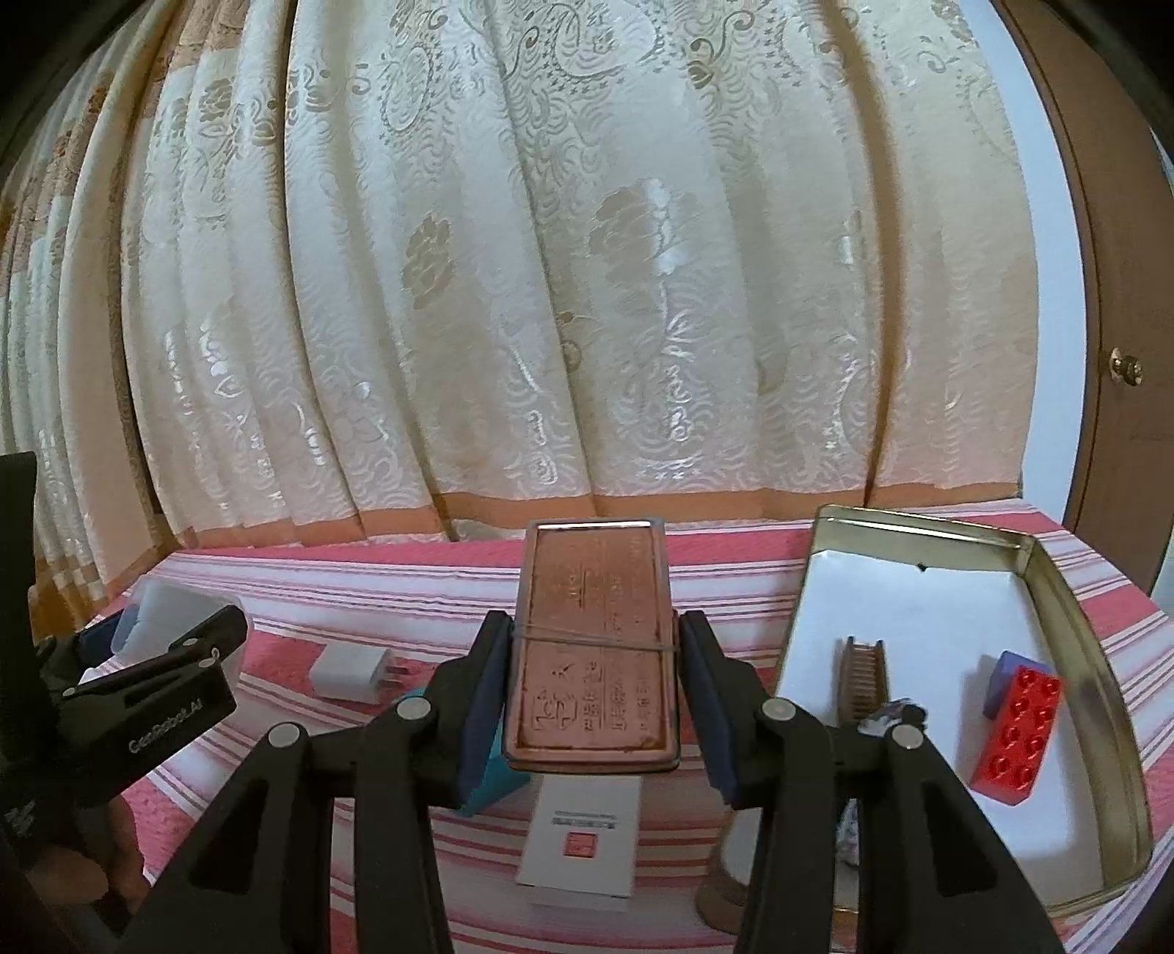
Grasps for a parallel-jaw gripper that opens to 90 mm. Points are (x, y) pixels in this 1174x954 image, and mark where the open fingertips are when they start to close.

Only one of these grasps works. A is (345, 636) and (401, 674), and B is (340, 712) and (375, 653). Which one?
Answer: B

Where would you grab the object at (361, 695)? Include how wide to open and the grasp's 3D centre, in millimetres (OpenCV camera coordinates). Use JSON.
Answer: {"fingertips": [[307, 679], [415, 676]], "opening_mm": 82, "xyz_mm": [-148, 110, 243]}

